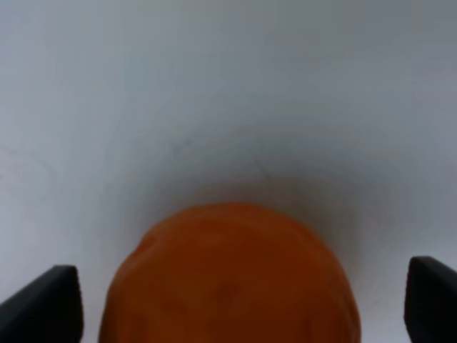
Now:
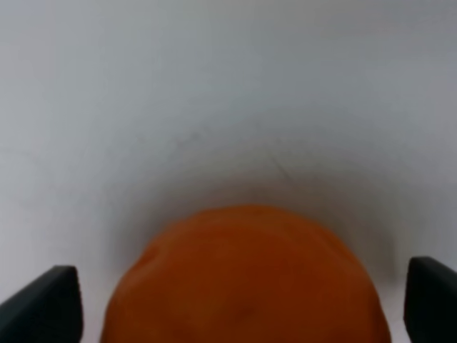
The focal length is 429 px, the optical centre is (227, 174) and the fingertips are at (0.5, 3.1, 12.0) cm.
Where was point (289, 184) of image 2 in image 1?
[270, 184]
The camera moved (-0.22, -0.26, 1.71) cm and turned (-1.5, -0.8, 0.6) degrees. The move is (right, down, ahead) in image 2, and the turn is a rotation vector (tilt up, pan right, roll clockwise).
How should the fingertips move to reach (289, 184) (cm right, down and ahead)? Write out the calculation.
Match in image 1: (270, 184)
Lens distortion: small
Without the rotation = (270, 184) rotated by (1.5, 0.8, -0.6) degrees = (276, 172)
Disparity in x = 276 - 289 = -13 px
Pixels from centre = 276 - 227 = 49 px
Depth = (focal length * move right - pixels from centre * move ahead) / disparity = (429 * (-0.22) - 49 * 1.71) / (-13) = (-94.38 - 83.79) / (-13) = -178.17 / (-13) = 13.7 cm
Right of the camera = (x - centre x) * depth / focal length = (289 - 227) * 13.7 / 429 = 2.0 cm
Down from the camera = (y - centre y) * depth / focal length = (184 - 174) * 13.7 / 429 = 0.3 cm
Offset = (right, down, depth) - fingertips = (2.0, 0.3, 13.7) - (0.5, 3.1, 12.0) = (1.5, -2.8, 1.7) cm
Between the fingers? no
